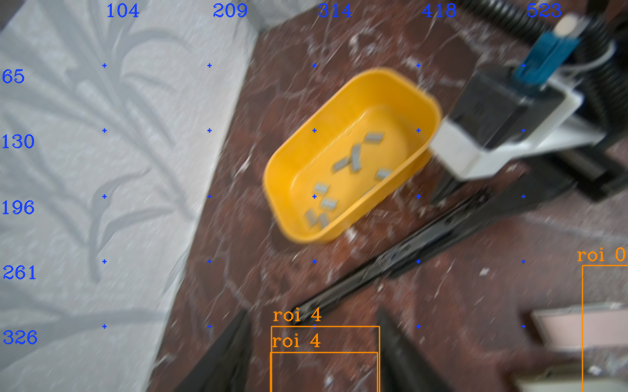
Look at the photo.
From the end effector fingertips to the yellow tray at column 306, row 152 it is 12.5 in.
